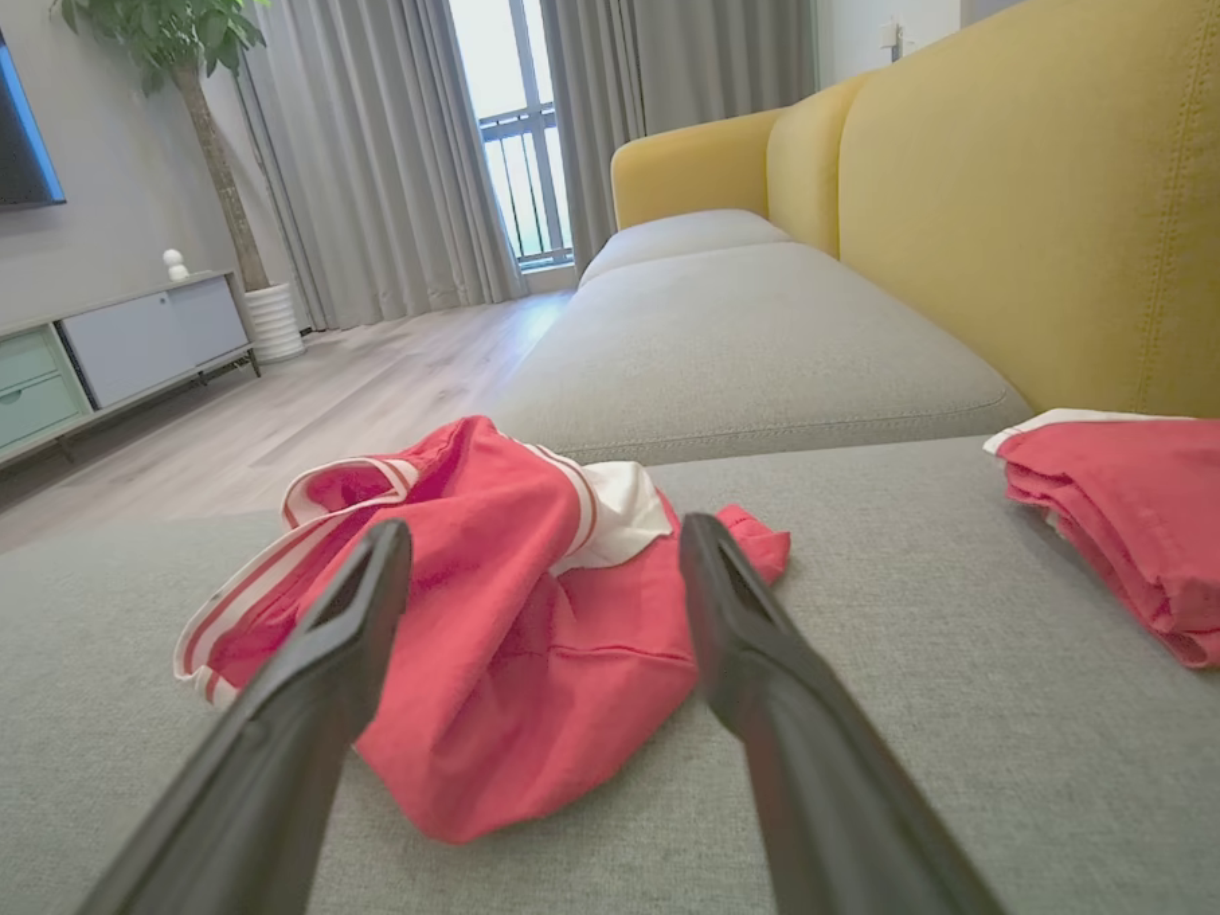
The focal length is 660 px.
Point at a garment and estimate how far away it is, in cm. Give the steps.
Pixel: (508, 594)
Endpoints: (371, 766), (563, 458)
Size in the image = √((563 − 371)² + (766 − 458)²) = 363 px
Physical size ≈ 13.3 cm
Depth = focal length × physical size ÷ size in the image = 660 × 13.3 ÷ 363 = 24.2 cm
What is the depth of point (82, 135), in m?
2.689
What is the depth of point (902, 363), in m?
0.641
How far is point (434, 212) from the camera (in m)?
3.771
